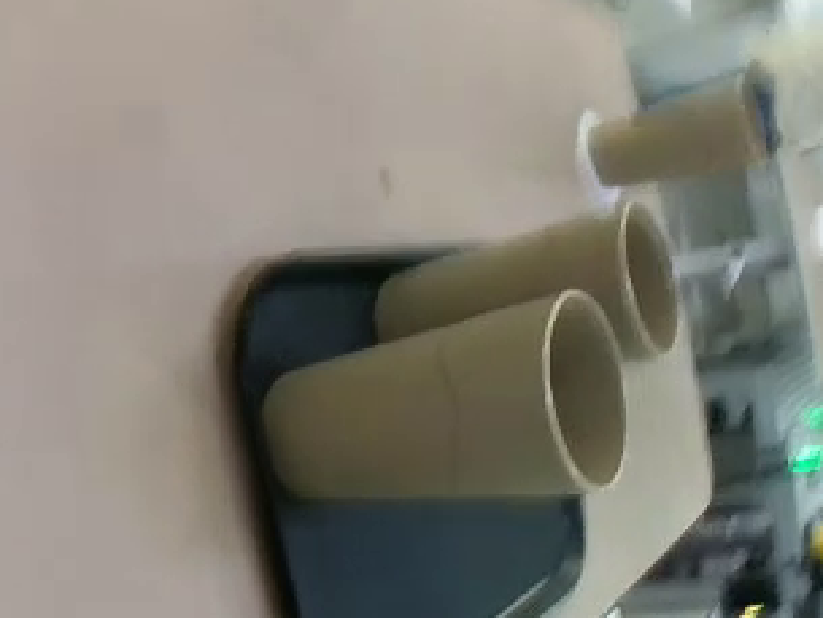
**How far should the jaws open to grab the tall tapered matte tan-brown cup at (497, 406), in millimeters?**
74 mm

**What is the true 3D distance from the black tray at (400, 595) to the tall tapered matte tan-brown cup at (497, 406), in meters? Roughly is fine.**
0.20 m

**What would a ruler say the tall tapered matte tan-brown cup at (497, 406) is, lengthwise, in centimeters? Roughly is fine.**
17 cm

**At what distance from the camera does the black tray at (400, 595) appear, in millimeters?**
542 mm

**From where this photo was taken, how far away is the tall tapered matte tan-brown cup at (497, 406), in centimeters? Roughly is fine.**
38 cm

